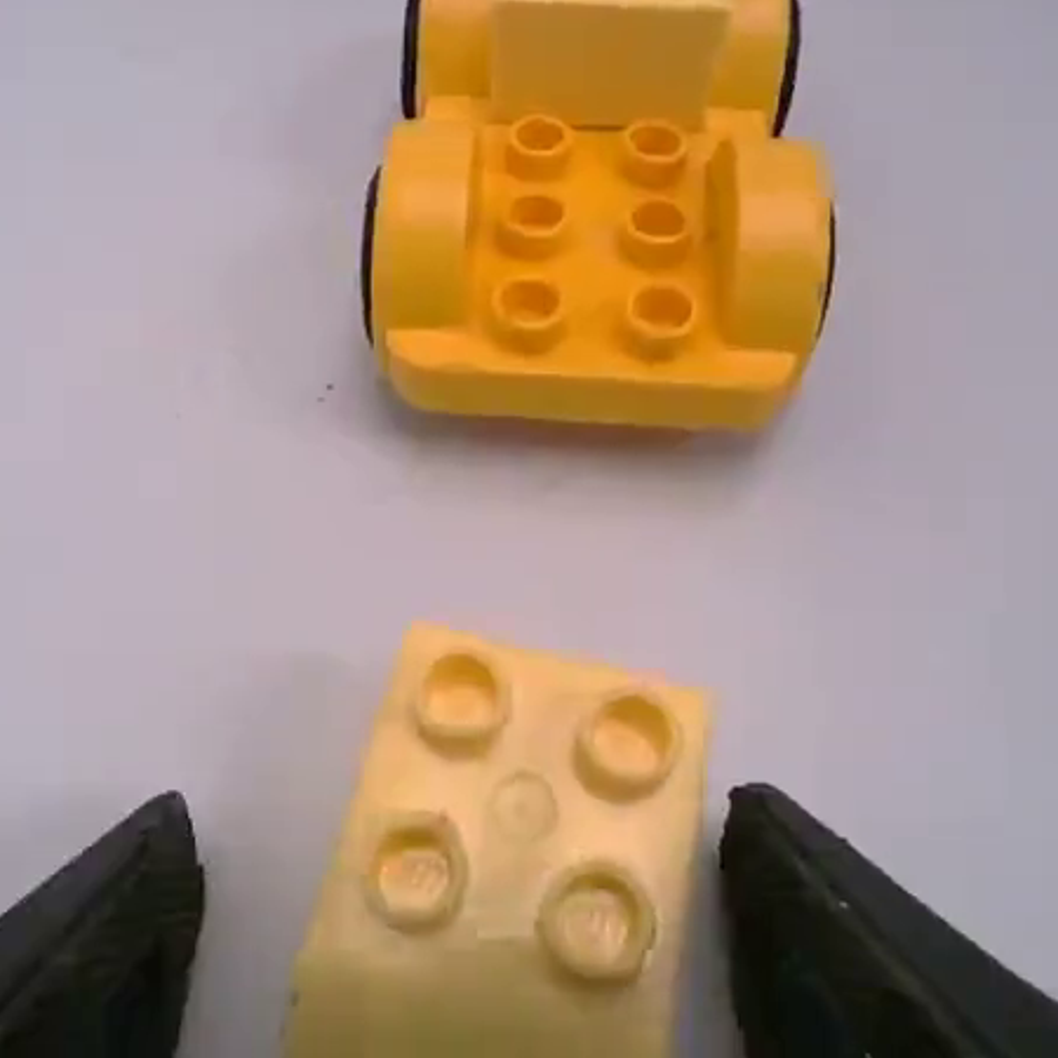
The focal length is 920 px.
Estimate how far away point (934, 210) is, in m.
0.16
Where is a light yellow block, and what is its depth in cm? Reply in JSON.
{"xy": [499, 920], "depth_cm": 7.9}
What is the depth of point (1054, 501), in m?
0.13
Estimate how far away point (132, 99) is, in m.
0.17
